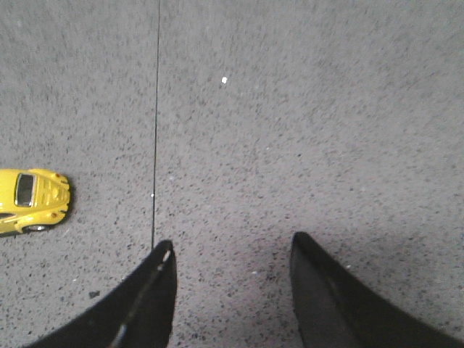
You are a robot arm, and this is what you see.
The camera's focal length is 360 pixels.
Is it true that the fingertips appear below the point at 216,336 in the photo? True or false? False.
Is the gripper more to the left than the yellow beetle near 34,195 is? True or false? False.
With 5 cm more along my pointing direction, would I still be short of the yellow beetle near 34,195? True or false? True.
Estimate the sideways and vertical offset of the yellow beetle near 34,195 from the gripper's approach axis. Left: 14.5 cm, down: 4.1 cm.
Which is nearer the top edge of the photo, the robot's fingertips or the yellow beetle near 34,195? The yellow beetle near 34,195.
